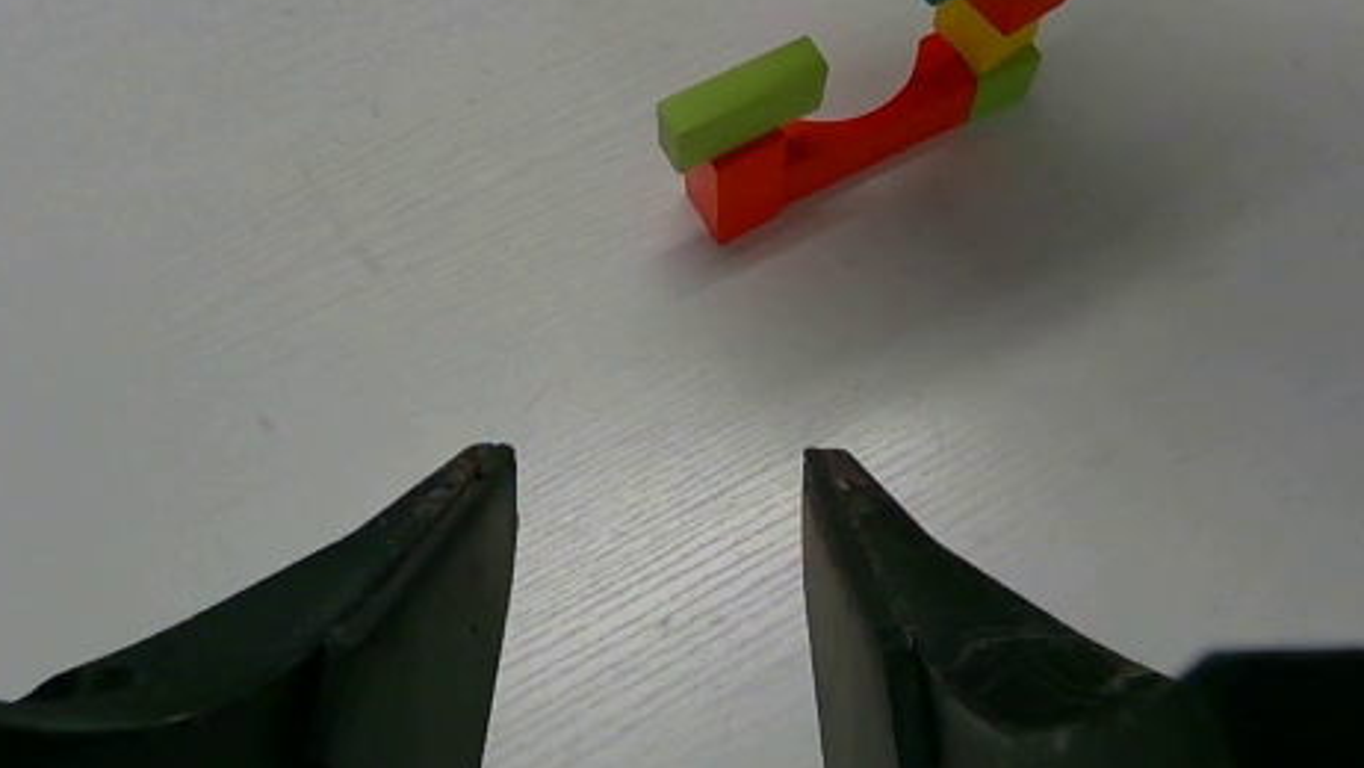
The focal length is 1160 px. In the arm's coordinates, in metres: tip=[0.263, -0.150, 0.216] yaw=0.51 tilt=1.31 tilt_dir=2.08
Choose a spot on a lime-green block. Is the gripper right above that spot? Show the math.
Lime-green block: at (748, 101)
Where the gripper would land: (680, 691)
Gap right in the picture: about 0.019 m
Gap up in the picture: about 0.152 m
Picture right, in the arm's axes = (cos(yaw), sin(yaw)) = (cos(0.51), sin(0.51)) = (0.873, 0.488)
Picture up, in the arm's axes = (-sin(yaw), cos(yaw)) = (-0.488, 0.873)
Move = gap right * picture right + gap up * picture up = 0.019 * (0.873, 0.488) + 0.152 * (-0.488, 0.873) = (-0.058, 0.142) m
New position = tip + move = (0.263, -0.150) + (-0.058, 0.142) = (0.205, -0.008) m
Distance to move = sqrt((-0.058)^2 + 0.142^2) = 0.153 m
Lined up (within 0.02 m)? 0.153 >= 0.02, so no
